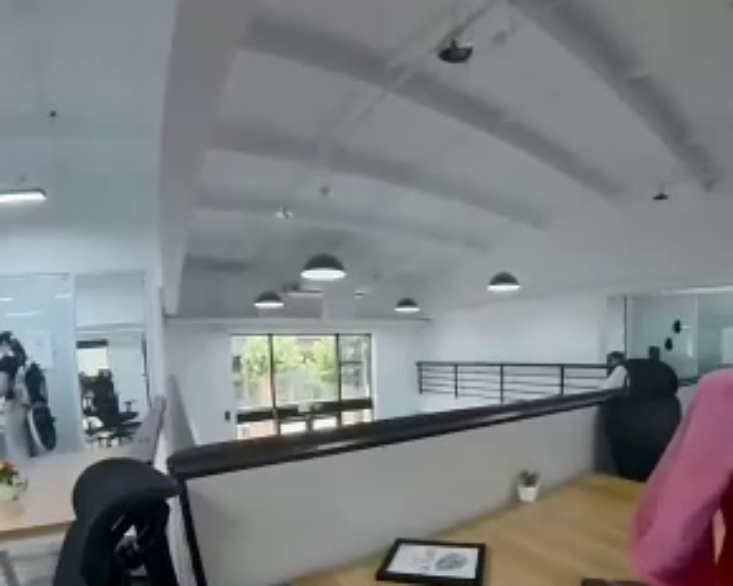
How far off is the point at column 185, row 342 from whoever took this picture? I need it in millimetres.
Approx. 6275mm.

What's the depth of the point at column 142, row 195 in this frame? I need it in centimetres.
Approx. 452.7cm.

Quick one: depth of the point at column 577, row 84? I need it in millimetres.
Approx. 3290mm.

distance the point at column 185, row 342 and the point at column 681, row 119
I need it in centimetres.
Approx. 740.4cm.

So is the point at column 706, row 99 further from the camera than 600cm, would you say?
No.

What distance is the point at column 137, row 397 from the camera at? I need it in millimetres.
Approx. 4801mm.

